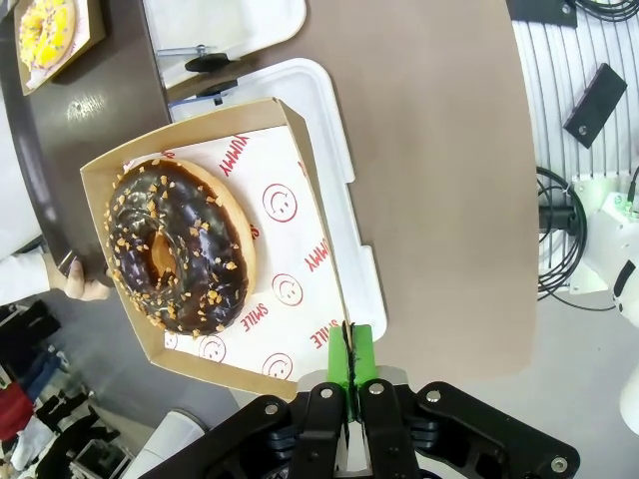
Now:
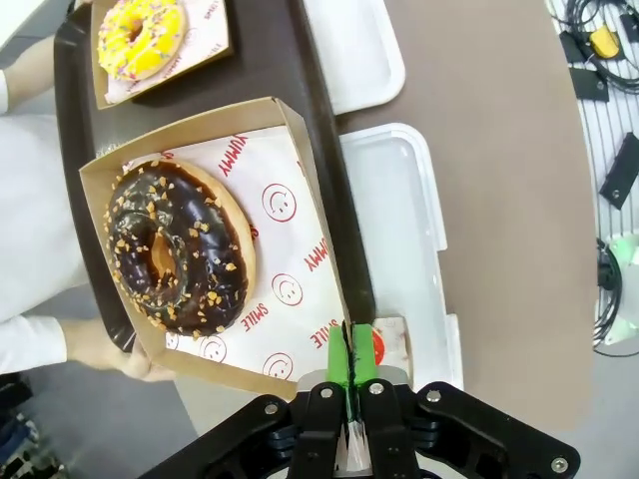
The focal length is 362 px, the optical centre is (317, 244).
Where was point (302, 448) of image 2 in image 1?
on the gripper
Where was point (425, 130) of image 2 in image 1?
[333, 62]
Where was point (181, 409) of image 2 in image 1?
hidden
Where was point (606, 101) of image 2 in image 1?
[575, 27]
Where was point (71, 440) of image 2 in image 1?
[97, 366]
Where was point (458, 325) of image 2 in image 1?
[380, 257]
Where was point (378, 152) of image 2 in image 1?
[286, 87]
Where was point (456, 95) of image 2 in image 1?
[365, 24]
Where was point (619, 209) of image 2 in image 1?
[588, 147]
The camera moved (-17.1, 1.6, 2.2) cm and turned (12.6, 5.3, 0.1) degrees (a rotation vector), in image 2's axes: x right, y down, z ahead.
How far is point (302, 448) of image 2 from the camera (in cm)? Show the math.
Same point in image 1: it moves with the camera, so can't triangulate
Depth: about 8.0 cm
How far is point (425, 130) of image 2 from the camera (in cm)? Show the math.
Same point in image 1: (333, 62)
Lens distortion: too large to triangulate
Depth: about 46.6 cm
